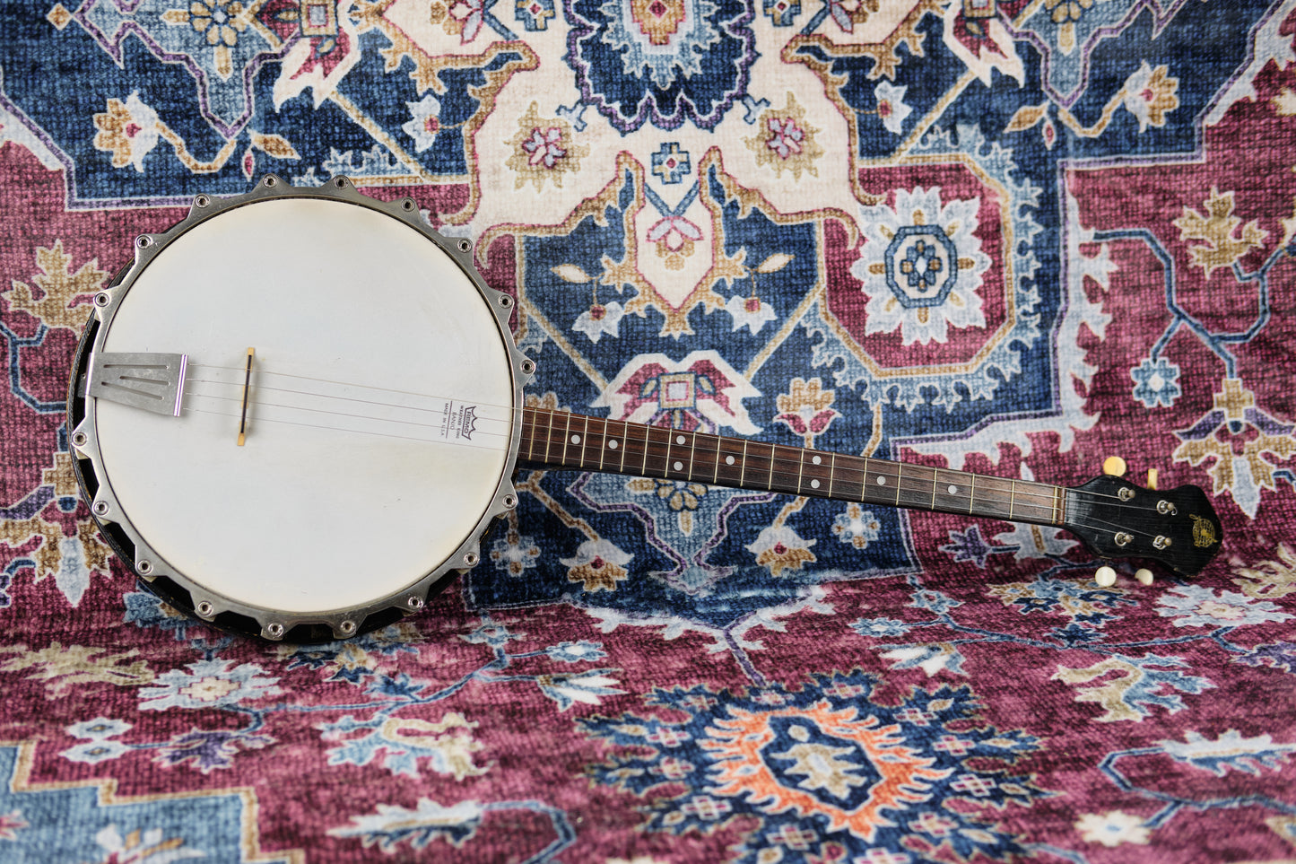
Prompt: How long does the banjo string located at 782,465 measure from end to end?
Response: approx. 24.7 in

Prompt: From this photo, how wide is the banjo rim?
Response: approx. 11.4 in

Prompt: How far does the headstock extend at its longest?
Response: approx. 4.3 in

